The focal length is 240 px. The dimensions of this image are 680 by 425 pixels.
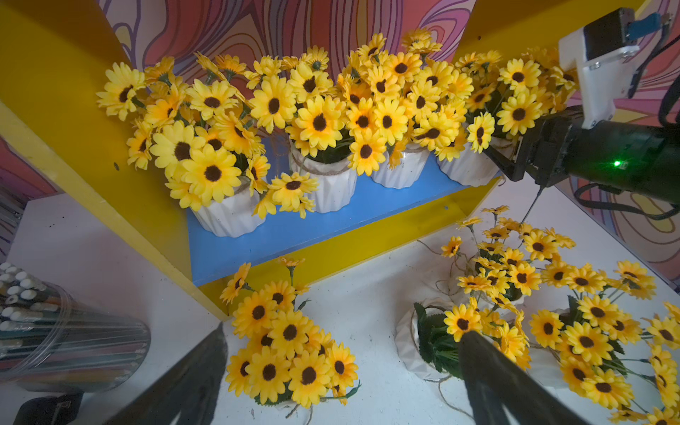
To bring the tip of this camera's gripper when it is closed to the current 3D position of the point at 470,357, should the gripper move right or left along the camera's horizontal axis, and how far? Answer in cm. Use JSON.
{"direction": "right", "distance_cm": 4.7}

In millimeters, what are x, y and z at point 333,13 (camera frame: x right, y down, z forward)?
(-16, -376, 489)

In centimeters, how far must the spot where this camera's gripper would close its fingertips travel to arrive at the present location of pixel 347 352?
17.8

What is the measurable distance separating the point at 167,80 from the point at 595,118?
420 mm

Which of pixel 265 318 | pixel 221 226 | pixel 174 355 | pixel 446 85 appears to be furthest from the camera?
pixel 174 355

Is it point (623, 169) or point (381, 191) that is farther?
point (381, 191)

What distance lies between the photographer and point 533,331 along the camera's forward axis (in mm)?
287

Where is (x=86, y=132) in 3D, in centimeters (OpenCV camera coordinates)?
(-16.1, -4.5, 15.0)

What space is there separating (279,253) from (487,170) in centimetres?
32.3

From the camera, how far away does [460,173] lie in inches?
14.40

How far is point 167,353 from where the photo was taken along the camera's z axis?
0.34 meters

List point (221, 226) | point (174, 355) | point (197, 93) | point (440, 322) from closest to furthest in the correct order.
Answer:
point (197, 93), point (221, 226), point (440, 322), point (174, 355)

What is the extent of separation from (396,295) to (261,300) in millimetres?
264

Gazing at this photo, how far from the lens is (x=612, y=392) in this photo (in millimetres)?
244

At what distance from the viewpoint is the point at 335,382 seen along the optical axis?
0.22 meters

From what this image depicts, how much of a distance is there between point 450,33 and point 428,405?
0.78 metres

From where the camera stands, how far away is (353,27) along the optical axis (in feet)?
1.72

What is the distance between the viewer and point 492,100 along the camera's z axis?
277mm

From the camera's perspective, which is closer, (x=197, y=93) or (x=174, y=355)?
(x=197, y=93)

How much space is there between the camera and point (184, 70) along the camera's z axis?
1.454ft

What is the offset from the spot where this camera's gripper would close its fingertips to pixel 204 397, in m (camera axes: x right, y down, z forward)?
(-0.047, 0.010, -0.014)

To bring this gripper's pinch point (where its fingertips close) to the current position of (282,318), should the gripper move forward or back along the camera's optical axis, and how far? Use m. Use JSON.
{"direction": "forward", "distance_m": 0.120}

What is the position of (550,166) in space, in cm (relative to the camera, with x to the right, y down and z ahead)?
(22.1, -4.2, 25.2)

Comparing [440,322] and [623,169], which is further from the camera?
[440,322]

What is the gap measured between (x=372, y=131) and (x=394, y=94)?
42mm

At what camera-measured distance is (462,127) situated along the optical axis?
272 mm

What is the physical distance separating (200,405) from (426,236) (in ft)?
1.52
